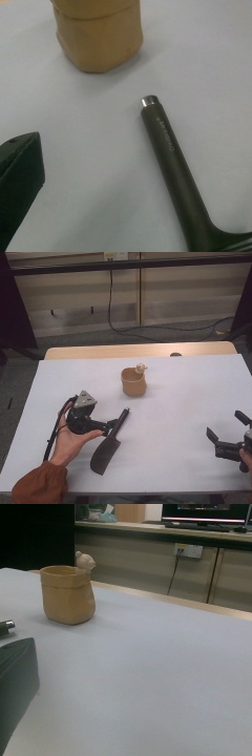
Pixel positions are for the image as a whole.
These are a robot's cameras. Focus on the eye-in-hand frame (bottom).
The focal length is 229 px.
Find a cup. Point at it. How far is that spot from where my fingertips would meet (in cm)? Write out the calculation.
Where the fingertips would meet: pixel (145, 647), depth ≈ 11.2 cm
Cup: pixel (66, 594), depth ≈ 33.4 cm
Forward = object depth − fingertip depth = 33.4 − 11.2 = 22.2 cm
Right of the fingertips ≈ -9.8 cm
Down from the fingertips ≈ -6.0 cm
Straight-line distance = √(forward² + right² + down²) = √(22.2² + (-9.8)² + (-6.0)²) = 25.0 cm
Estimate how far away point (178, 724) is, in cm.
19.8
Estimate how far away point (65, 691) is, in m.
0.23
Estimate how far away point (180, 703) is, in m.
0.22
